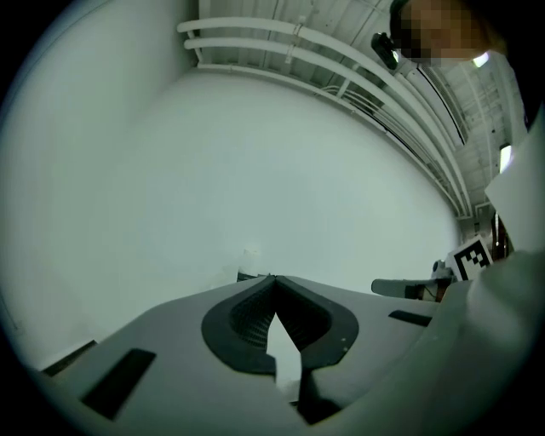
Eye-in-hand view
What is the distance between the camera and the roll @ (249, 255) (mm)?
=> 546 mm
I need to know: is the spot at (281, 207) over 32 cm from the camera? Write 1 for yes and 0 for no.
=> 1
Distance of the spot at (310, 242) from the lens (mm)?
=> 625 mm
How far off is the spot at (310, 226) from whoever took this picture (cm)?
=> 64.0 cm
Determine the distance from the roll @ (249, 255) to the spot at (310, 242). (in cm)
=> 30.5 cm
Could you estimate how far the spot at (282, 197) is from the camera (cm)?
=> 63.9 cm
